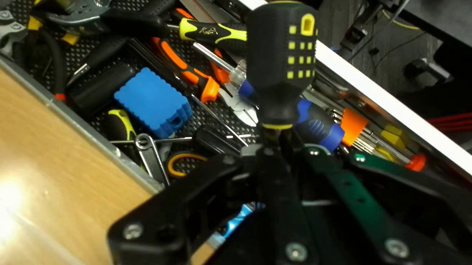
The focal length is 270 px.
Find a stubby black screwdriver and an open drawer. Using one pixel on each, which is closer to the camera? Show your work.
Stubby black screwdriver: pixel (280, 62), depth ≈ 13.8 cm
Open drawer: pixel (354, 76), depth ≈ 34.6 cm
Comparison: 13.8 < 34.6
Answer: stubby black screwdriver
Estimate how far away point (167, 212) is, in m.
0.08
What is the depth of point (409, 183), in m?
0.11
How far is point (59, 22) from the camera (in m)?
0.35
